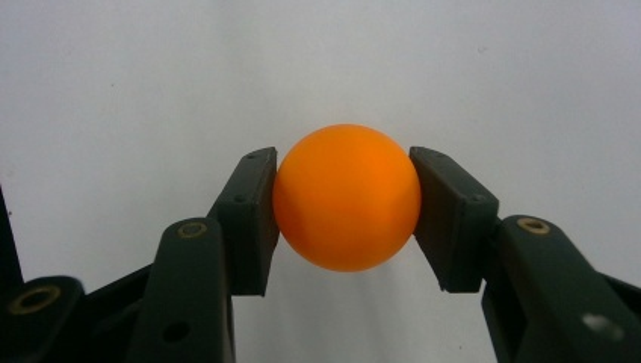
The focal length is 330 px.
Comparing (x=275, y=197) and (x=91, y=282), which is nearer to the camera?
(x=275, y=197)

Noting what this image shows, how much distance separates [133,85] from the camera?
164 mm

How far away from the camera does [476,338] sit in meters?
0.145

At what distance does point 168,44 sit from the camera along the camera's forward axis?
0.165 metres

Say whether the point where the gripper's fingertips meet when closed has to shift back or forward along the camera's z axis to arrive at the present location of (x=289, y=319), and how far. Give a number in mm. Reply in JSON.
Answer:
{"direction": "forward", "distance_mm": 38}

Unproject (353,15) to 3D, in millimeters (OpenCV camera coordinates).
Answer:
(17, -82, 161)

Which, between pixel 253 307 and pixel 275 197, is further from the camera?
pixel 253 307

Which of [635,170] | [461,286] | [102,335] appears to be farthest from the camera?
[635,170]

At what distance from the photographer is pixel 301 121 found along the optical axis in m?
0.158

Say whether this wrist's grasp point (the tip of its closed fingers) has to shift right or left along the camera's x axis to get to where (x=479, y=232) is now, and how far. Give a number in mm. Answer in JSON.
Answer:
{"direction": "right", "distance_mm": 29}

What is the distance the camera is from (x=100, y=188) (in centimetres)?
16.1

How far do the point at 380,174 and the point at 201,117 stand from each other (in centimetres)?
10.7

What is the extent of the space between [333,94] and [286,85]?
0.92 inches

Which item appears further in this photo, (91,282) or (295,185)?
(91,282)

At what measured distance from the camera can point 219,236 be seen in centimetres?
7.3

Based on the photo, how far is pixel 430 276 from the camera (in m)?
0.149

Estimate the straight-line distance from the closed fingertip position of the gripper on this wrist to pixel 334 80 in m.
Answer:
0.073

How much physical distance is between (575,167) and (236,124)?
159mm

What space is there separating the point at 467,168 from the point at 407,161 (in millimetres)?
70

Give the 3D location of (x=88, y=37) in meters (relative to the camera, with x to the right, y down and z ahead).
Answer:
(-0.119, -0.075, 0.168)

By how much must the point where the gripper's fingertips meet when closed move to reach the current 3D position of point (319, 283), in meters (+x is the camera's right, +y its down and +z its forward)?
(-0.009, 0.038, 0.039)

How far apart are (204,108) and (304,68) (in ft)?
0.173

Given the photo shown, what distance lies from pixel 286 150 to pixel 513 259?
11.1cm

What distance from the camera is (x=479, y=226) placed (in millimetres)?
77

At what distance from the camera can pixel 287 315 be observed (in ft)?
0.494

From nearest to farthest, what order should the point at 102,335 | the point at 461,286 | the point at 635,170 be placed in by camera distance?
1. the point at 102,335
2. the point at 461,286
3. the point at 635,170

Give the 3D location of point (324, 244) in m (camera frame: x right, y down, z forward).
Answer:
(0.001, 0.017, 0.091)
